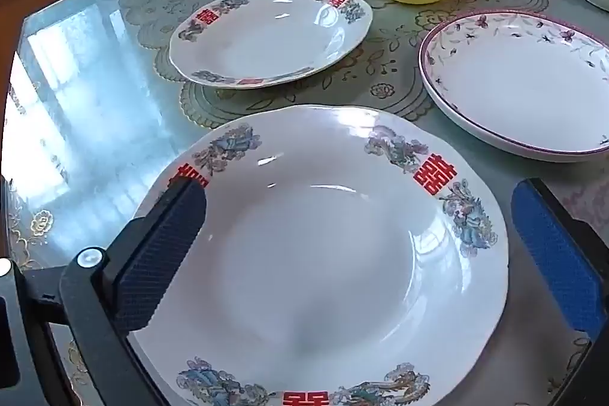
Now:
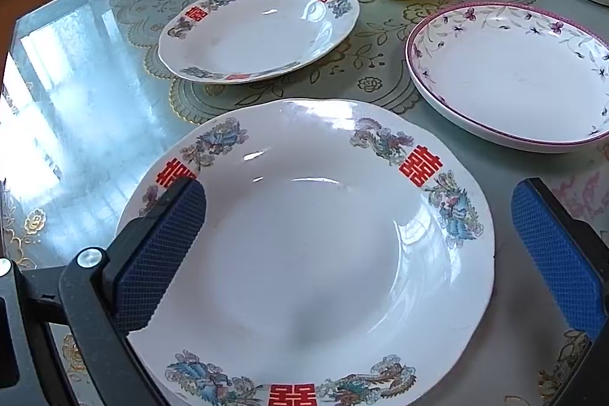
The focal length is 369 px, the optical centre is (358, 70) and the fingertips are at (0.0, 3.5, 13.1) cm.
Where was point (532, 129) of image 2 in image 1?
[544, 138]
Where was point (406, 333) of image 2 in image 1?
[419, 341]
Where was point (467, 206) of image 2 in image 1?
[482, 215]
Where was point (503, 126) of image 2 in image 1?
[516, 135]
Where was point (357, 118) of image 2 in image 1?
[372, 126]
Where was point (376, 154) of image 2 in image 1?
[390, 161]
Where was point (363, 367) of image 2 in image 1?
[377, 374]
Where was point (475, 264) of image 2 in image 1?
[488, 273]
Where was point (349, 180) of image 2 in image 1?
[363, 188]
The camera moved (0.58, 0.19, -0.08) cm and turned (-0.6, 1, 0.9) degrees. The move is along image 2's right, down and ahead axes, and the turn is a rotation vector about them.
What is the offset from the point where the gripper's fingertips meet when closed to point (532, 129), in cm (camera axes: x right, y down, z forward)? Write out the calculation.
Same point in image 1: (544, 138)
Lens distortion: too large to triangulate
Depth by eye ≈ 25.9 cm
Right of the camera ≈ 13.4 cm
Down from the camera ≈ 4.5 cm
From the fingertips = (right, down, depth) − fingertips = (13.4, 4.5, 25.9) − (0.0, 3.5, 13.1) = (13.4, 1.0, 12.8) cm
Would the fingertips close on that exact spot? no
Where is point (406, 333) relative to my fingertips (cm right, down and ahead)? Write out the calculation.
Same point in image 1: (419, 341)
Lens distortion: too large to triangulate
Depth by eye ≈ 13.7 cm
Right of the camera ≈ 2.2 cm
Down from the camera ≈ 12.1 cm
From the fingertips = (right, down, depth) − fingertips = (2.2, 12.1, 13.7) − (0.0, 3.5, 13.1) = (2.2, 8.6, 0.6) cm
Would the fingertips close on that exact spot? no
